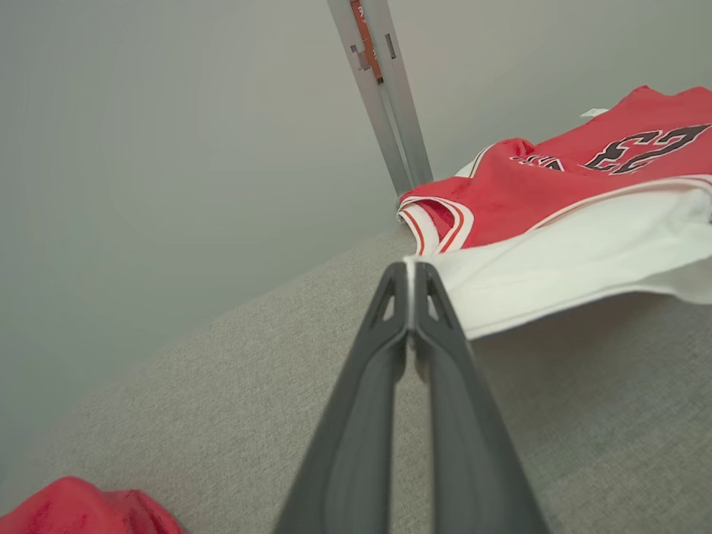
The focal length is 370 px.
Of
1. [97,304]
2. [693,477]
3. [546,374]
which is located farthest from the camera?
[97,304]

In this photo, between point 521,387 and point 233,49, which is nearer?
point 521,387

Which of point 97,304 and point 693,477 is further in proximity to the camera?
point 97,304

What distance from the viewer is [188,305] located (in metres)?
0.679

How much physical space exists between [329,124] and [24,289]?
20.87 inches

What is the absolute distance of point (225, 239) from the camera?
0.638 m

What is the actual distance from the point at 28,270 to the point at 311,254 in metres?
0.420

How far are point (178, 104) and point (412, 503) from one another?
0.558 meters

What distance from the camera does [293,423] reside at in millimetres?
238

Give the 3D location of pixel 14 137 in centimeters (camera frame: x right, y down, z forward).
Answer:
(-43.7, -16.6, 48.8)

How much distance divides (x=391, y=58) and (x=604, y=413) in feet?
1.852

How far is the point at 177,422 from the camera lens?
283 mm

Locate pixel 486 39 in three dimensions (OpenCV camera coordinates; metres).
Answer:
(0.219, -0.387, 0.575)

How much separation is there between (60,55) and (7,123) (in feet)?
0.368

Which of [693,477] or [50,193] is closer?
[693,477]

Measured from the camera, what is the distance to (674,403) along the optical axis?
159 mm

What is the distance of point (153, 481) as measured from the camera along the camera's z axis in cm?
25.0

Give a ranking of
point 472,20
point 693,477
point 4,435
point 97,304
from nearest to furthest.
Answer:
point 693,477 → point 472,20 → point 97,304 → point 4,435

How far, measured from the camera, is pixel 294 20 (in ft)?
1.652

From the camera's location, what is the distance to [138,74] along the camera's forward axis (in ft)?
1.608

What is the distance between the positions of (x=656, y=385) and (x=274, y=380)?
0.783 ft

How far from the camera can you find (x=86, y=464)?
0.294 metres

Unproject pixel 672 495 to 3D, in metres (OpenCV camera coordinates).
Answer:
(0.134, 0.098, 0.137)
